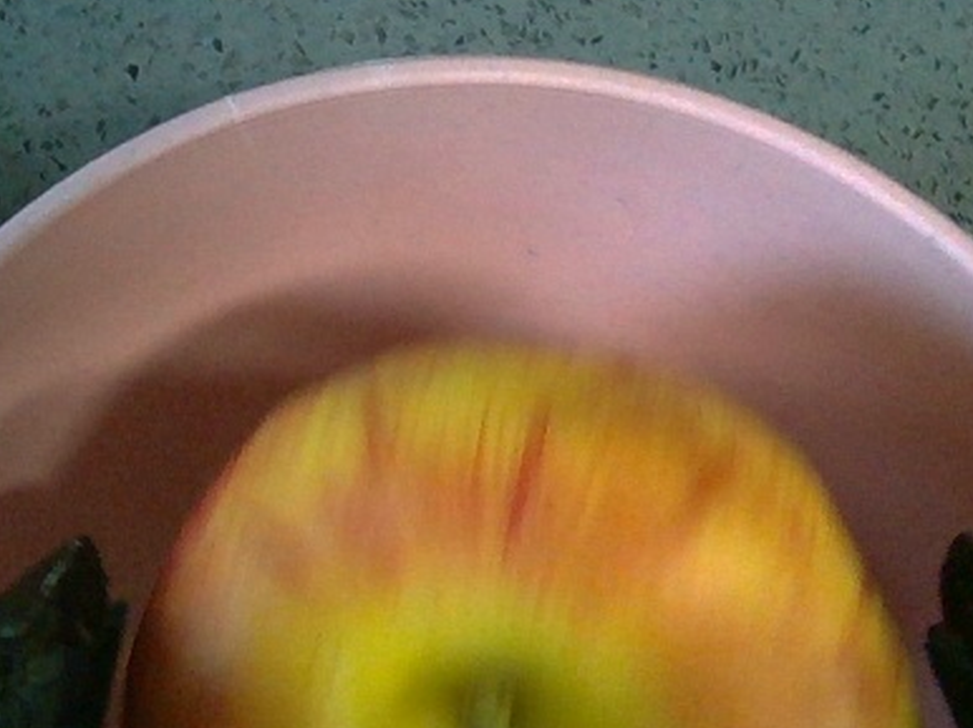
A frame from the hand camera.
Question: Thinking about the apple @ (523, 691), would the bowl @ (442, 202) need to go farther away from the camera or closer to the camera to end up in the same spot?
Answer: closer

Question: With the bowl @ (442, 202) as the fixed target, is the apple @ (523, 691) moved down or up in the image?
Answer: up

